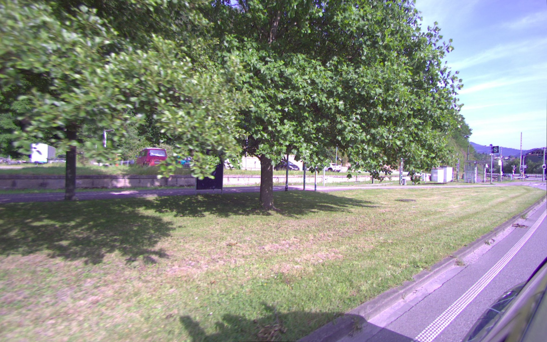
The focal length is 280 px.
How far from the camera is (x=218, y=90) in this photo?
10.2 ft

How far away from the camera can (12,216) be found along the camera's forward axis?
313 inches

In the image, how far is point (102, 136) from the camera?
253 centimetres

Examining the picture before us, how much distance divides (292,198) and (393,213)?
548 cm

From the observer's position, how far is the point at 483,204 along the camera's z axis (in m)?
12.3

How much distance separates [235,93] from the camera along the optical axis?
135 inches

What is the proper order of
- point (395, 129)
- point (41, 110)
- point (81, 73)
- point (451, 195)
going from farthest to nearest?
point (451, 195) → point (395, 129) → point (81, 73) → point (41, 110)

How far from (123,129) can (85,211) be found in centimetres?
811

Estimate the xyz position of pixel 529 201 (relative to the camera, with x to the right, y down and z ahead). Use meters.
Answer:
(11.64, 1.46, 12.68)

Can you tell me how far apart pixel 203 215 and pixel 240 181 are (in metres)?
18.4

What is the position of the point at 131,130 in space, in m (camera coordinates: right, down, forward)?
(-1.26, -0.32, 2.58)

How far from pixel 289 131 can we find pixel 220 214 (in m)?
3.89

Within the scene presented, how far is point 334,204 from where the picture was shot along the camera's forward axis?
40.4 feet

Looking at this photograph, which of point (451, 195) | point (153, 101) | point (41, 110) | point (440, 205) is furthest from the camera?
point (451, 195)

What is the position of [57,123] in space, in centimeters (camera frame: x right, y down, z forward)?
(-168, -34, 224)

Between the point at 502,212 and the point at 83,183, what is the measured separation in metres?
23.0

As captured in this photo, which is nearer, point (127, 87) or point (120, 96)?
point (120, 96)

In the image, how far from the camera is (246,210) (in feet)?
32.7

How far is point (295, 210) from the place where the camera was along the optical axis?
9983mm

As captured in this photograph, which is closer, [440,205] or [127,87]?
[127,87]

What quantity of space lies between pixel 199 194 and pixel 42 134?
10570mm

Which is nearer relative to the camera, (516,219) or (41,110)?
(41,110)

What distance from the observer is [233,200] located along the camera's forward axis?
12449 millimetres
